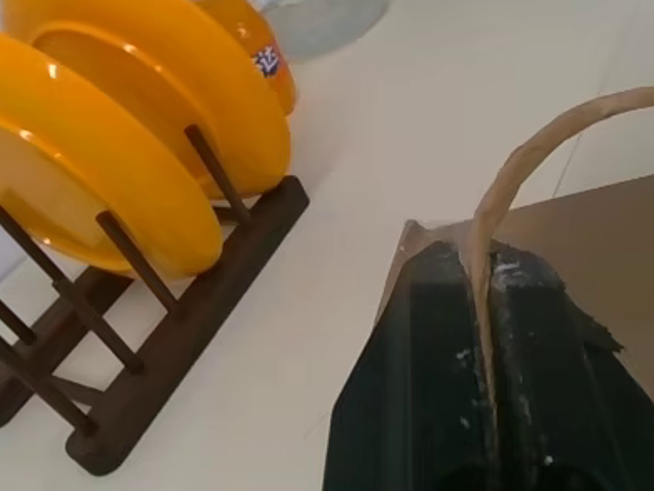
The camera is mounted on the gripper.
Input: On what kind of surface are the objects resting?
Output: They are resting on a plain white surface, such as a tabletop or counter.
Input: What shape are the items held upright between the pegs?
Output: They are round.
Input: Work out how far the dark brown rack located at [169, 339] is from the camera's viewpoint.
Output: About 369 millimeters.
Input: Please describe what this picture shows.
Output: The picture shows yellow-orange plates standing in a dark brown rack on a white surface, with a dark gripper and a curved tan strip in the foreground.
Input: Need depth of the spot at pixel [633, 57] from the camera.
Output: About 436 millimeters.
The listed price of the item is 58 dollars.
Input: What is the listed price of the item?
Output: 58 dollars
